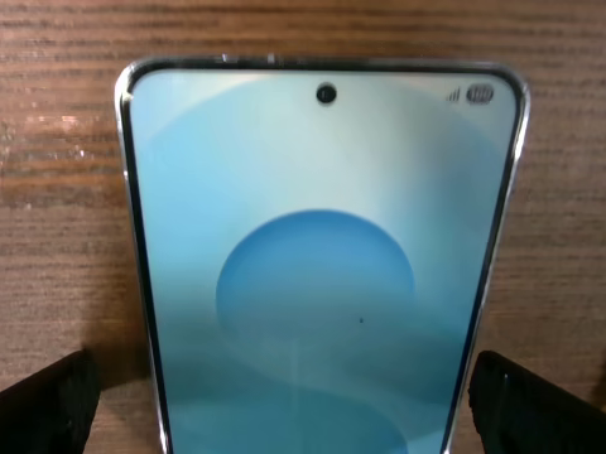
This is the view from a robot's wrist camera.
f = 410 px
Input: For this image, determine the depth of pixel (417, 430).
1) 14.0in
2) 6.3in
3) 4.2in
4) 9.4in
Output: 3
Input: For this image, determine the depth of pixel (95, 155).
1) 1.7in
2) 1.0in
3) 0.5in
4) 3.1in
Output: 4
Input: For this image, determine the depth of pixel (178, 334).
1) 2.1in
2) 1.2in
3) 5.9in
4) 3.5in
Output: 4
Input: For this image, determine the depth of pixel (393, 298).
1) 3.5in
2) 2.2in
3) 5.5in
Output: 1
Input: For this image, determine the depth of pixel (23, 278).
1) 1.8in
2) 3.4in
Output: 2
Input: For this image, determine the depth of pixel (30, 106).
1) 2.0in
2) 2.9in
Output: 2
